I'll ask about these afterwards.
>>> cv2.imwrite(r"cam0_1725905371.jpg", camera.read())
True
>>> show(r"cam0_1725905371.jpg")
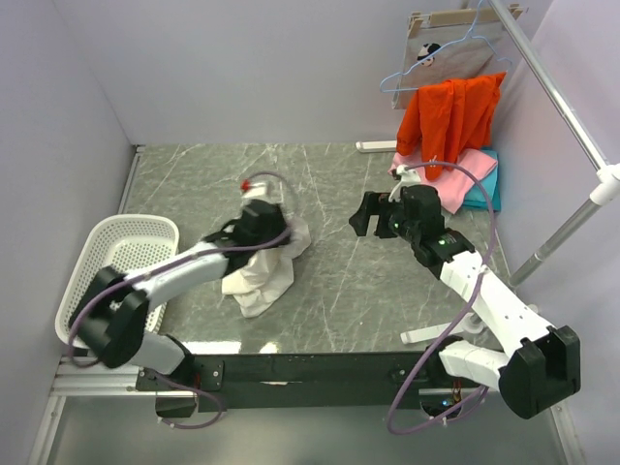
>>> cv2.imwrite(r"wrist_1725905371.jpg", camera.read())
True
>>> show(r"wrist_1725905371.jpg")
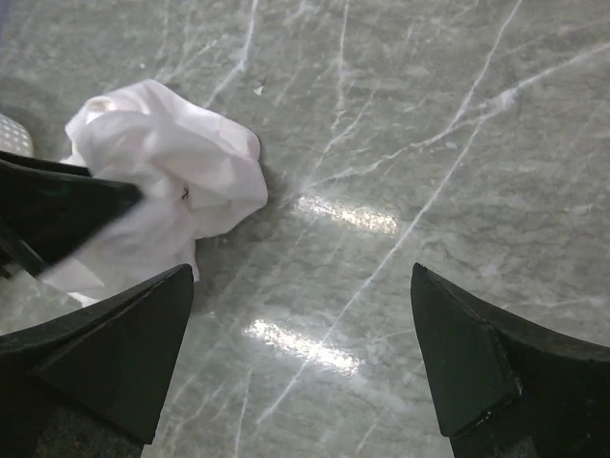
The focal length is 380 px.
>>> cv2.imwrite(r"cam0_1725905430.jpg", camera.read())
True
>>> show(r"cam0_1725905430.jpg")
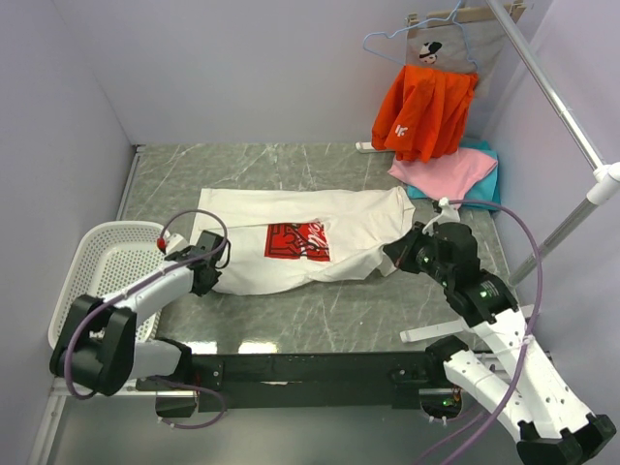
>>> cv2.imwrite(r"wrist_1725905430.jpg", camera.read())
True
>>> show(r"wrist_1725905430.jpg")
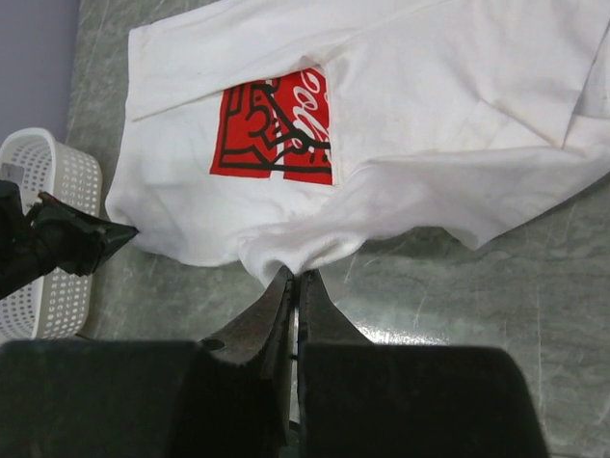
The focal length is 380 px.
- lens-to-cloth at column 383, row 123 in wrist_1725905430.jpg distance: 36.0 centimetres.
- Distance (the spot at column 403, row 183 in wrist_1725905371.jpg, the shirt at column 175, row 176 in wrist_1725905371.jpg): 18.8 centimetres.
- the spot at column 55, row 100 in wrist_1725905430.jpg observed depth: 76.2 centimetres.
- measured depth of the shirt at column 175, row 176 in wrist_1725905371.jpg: 30.3 centimetres.
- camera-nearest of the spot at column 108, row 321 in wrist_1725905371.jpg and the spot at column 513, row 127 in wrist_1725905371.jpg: The spot at column 108, row 321 in wrist_1725905371.jpg.
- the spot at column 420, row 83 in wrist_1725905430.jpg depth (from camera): 34.3 centimetres.
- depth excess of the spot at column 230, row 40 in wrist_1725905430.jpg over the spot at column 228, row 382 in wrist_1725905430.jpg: 44.2 centimetres.
